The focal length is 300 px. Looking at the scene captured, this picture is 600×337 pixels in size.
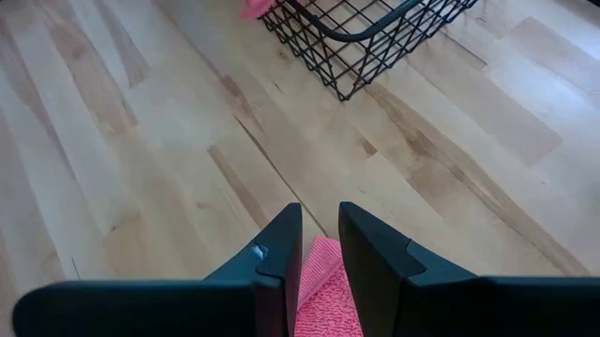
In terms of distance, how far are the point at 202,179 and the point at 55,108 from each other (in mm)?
223

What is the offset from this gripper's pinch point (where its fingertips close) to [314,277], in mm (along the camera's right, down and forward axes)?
(3, 68, 129)

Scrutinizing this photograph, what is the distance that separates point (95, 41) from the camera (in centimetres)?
39.5

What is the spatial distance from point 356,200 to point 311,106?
10.9cm

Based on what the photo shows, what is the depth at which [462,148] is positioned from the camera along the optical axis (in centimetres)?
28.1

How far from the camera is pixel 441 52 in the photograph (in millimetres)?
317

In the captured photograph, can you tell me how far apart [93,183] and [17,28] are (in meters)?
0.30

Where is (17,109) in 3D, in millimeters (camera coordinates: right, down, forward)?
(-350, -72, 376)

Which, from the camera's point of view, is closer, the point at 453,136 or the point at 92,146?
the point at 453,136

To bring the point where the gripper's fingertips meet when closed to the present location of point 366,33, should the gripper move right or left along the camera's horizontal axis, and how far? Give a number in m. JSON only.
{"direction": "right", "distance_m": 0.031}

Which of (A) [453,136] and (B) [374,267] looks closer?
(B) [374,267]

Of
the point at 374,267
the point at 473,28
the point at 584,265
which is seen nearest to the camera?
the point at 374,267

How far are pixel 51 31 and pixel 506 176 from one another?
580 millimetres

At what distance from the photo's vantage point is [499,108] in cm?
28.9

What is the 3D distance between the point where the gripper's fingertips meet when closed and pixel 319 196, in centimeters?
17.7

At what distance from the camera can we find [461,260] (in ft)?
0.82

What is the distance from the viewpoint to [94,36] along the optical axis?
0.40 m

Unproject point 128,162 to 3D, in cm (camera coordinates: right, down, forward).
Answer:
(-18.2, -0.5, 32.6)

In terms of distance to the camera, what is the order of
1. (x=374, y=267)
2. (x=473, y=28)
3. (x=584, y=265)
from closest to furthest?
1. (x=374, y=267)
2. (x=584, y=265)
3. (x=473, y=28)

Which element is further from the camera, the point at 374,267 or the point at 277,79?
the point at 277,79

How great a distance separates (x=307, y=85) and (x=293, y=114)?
37 mm

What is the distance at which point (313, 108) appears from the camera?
31.7cm

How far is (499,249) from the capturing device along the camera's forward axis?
24.9 centimetres

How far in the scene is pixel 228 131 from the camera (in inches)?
12.67

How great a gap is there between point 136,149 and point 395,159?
0.27 m

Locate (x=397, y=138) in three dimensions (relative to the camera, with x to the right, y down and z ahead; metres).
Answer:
(0.097, -0.028, 0.293)

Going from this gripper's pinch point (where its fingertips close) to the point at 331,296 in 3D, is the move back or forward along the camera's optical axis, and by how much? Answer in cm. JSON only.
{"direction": "forward", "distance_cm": 11.9}
